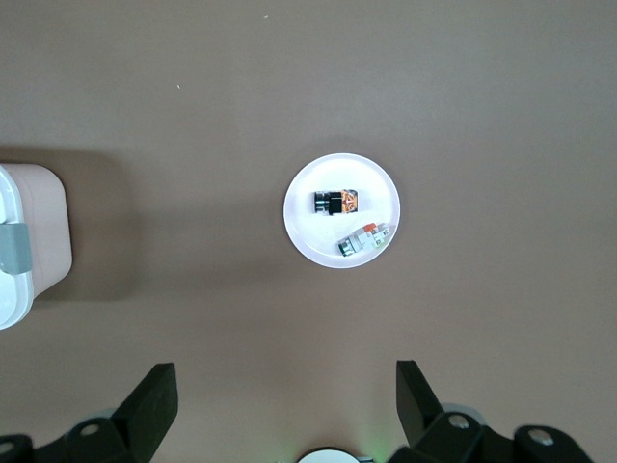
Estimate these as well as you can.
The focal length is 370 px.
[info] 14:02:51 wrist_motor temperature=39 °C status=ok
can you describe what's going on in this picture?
a round white plate sits on a plain surface with two small components on it, one black and orange and the other whitish with orange and green bits. a pale container with a latch is partly in view on the left. the dark gripper fingers poke in from the bottom.
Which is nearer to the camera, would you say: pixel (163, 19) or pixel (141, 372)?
Pixel (163, 19).
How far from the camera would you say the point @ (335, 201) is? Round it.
58 cm.
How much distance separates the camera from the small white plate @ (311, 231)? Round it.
62 cm.
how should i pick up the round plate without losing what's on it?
grip it gently by the rim and keep it level so the little parts don't slide off.
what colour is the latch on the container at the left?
it's a greyish blue-green.
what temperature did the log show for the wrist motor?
39 °c
